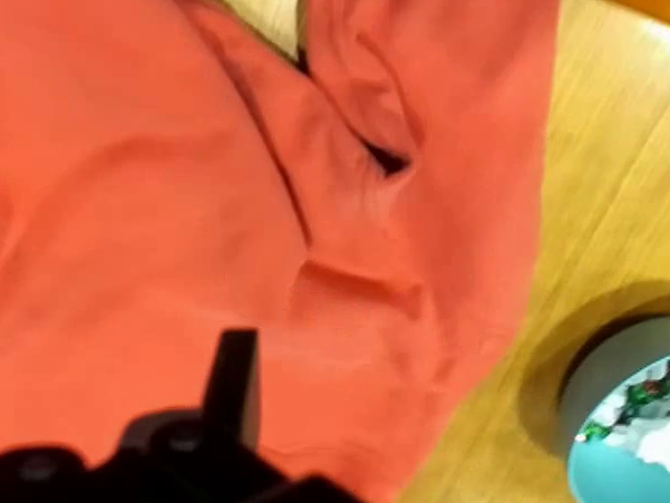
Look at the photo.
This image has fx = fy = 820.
the depth at pixel (442, 408)? Give it in millimeters. Answer in JSON.
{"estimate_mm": 593}
the depth at pixel (256, 209)? Give it in millimeters. Answer in JSON.
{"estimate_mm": 473}
the depth at pixel (669, 379)? Give it in millimeters. Answer in JSON.
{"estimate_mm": 590}
the depth at pixel (293, 161)? Give it in millimeters. Answer in JSON.
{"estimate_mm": 465}
the depth at pixel (549, 216)? Give it in millimeters. Answer in JSON.
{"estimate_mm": 539}
the depth at pixel (164, 139)? Give it in millimeters. Answer in JSON.
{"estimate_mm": 442}
Does the gap between the lens and pixel (322, 27) exceed 230 millimeters? Answer in JSON.
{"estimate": true}
In three-dimensional space, how far apart are pixel (322, 27) and pixel (256, 209)? Give it in millimeters. Answer in JSON.
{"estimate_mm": 109}
